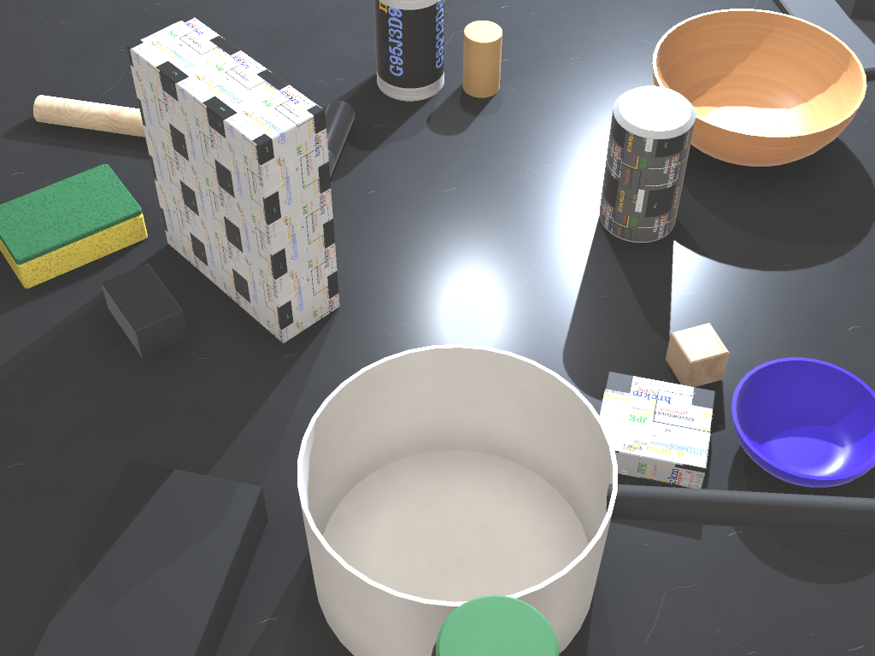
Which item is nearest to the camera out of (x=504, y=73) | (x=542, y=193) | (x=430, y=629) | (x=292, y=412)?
(x=430, y=629)

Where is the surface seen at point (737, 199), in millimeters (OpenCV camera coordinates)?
(266, -114, 1138)

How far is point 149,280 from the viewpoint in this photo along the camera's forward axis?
1.022m

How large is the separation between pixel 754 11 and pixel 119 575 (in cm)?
77.6

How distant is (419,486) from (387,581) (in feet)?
0.265

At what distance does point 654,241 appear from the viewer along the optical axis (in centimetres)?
110.2

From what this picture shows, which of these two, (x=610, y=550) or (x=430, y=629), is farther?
(x=610, y=550)

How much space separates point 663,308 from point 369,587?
41.1 centimetres

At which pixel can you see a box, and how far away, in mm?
(658, 428), 934 mm

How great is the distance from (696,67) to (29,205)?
0.623 meters

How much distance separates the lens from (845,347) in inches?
40.24

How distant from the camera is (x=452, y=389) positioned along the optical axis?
2.947 ft

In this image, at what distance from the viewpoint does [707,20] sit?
3.957ft

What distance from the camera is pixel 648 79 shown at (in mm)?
1253

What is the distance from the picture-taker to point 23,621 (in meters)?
0.856

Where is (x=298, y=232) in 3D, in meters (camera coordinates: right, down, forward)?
(-0.103, -0.071, 0.955)

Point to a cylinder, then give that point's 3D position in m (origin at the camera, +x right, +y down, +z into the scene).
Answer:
(482,58), at (0.042, -0.251, 1.198)

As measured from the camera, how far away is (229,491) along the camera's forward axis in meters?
0.875

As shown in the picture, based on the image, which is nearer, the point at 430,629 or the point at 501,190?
the point at 430,629
